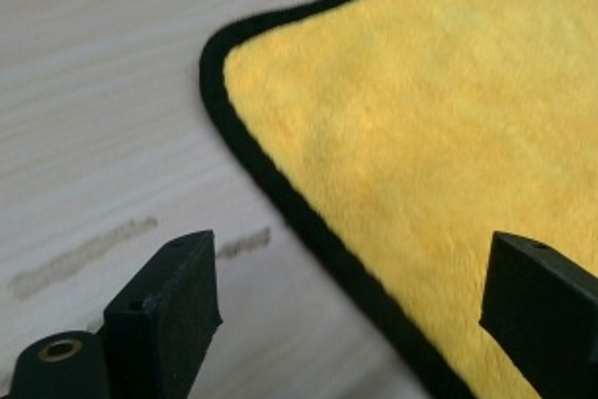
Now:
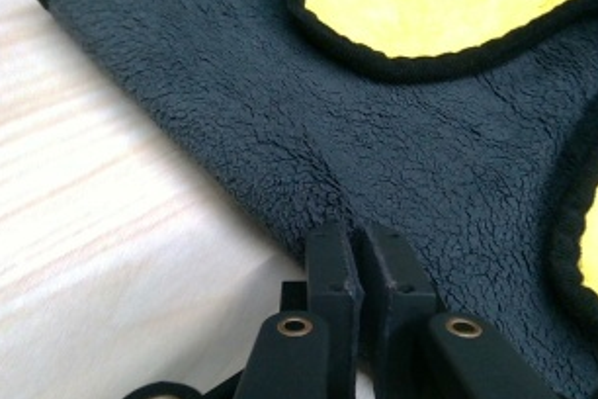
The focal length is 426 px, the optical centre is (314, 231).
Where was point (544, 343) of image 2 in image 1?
out of view
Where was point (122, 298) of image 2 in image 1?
[594, 77]
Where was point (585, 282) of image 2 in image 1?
out of view
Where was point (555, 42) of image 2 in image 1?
out of view
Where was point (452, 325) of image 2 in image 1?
on the gripper
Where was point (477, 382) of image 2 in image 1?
on the gripper
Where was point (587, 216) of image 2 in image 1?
out of view
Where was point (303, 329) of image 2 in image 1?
on the gripper
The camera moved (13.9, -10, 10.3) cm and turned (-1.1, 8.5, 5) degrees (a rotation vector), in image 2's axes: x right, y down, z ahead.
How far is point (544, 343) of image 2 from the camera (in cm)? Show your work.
Same point in image 1: out of view, so can't triangulate
Estimated depth ≈ 10.0 cm
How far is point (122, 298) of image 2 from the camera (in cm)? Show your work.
Same point in image 1: (594, 77)
Lens distortion: small
Corrected for the turn = (594, 77) rotated by (1.1, -8.5, -5) degrees = (499, 60)
Shift in x = 499 - 122 = 377 px
Pixels from centre = 499 - 314 = 185 px
Depth = (focal length × move right - pixels from centre × move ahead) / shift = (426 × 13.9 - 185 × 10.3) / 377 = (5921.4 - 1905.5) / 377 = 4015.9 / 377 = 10.7 cm
